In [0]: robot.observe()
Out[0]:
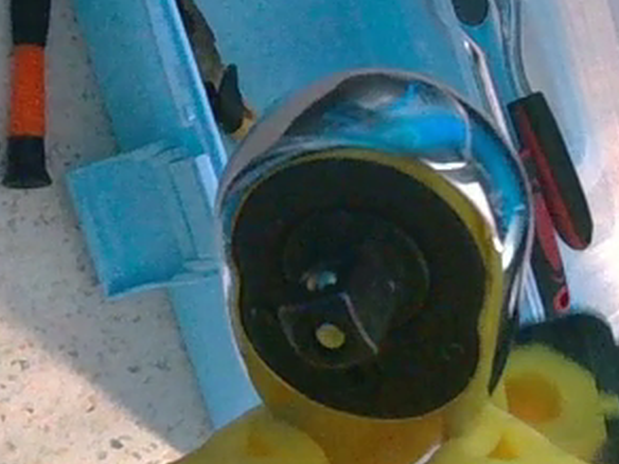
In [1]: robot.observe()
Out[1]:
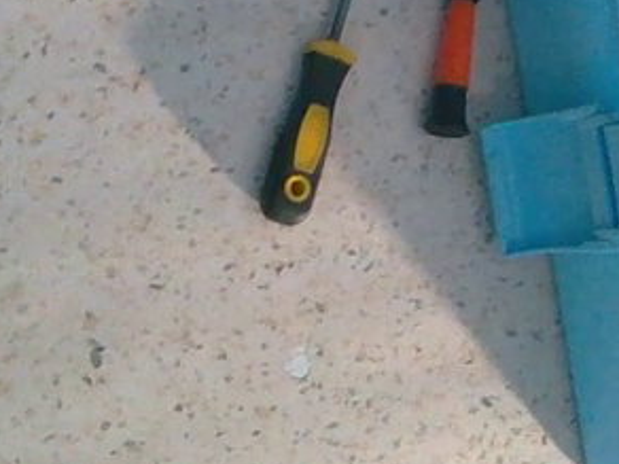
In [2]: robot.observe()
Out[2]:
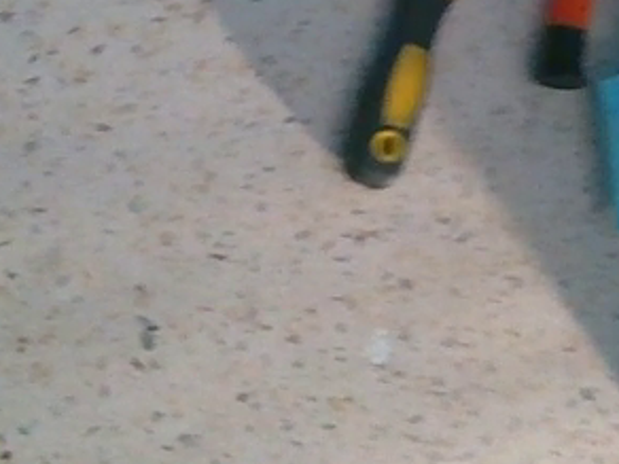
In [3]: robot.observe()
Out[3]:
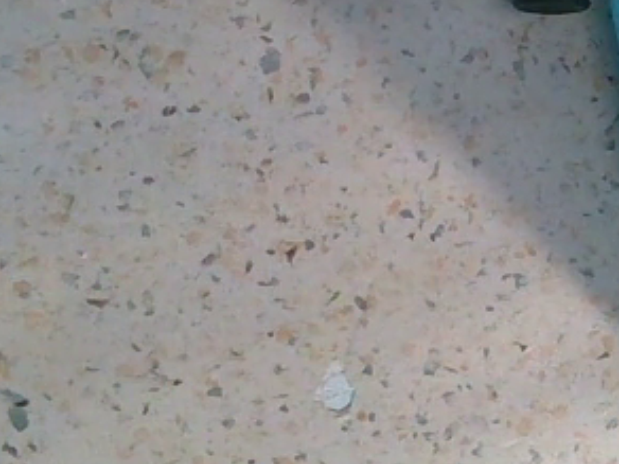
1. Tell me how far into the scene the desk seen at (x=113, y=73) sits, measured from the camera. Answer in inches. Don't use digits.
six inches
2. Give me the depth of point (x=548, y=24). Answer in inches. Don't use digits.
seven inches
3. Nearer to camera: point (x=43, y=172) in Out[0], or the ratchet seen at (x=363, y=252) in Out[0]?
the ratchet seen at (x=363, y=252) in Out[0]
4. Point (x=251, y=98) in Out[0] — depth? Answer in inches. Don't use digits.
thirteen inches
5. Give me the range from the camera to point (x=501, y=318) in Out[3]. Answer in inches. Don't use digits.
seven inches
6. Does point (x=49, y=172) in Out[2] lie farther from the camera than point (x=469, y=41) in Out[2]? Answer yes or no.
no
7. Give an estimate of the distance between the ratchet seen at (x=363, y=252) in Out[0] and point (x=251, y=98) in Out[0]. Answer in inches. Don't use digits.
eleven inches
